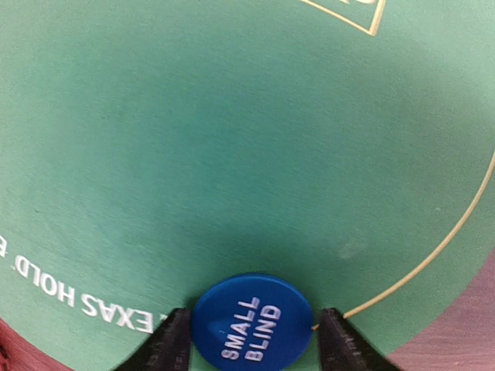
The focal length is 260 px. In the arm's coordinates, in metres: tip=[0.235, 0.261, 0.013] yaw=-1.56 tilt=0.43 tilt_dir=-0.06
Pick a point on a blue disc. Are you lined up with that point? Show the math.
Blue disc: at (253, 318)
Going straight down, the gripper lands at: (255, 324)
Offset right in the picture ≈ -0.001 m
Offset up in the picture ≈ 0.005 m
Picture right, in the arm's axes = (cos(yaw), sin(yaw)) = (cos(-1.56), sin(-1.56)) = (0.011, -1.000)
Picture up, in the arm's axes = (-sin(yaw), cos(yaw)) = (1.000, 0.011)
Move = offset right · picture right + offset up · picture up = -0.001 · (0.011, -1.000) + 0.005 · (1.000, 0.011) = (0.005, 0.001) m
Goal = tip + move = (0.235, 0.261) + (0.005, 0.001) = (0.240, 0.262) m
Length of the move = √(0.005² + 0.001²) = 0.005 m
Lined up (within 0.02 m)? 0.005 < 0.02, so yes
